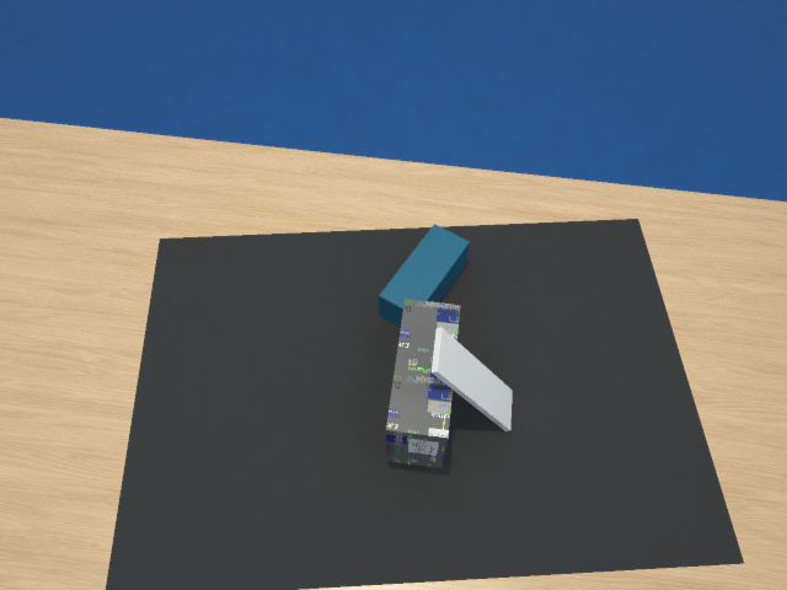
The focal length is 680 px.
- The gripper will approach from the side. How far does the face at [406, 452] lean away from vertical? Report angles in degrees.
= 0
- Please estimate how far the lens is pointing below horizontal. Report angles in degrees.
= 58
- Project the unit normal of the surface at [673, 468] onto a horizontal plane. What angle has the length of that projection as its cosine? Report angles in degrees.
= 90
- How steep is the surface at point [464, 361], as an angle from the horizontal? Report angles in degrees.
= 55
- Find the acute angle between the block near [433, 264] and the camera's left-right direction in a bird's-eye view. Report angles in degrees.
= 57
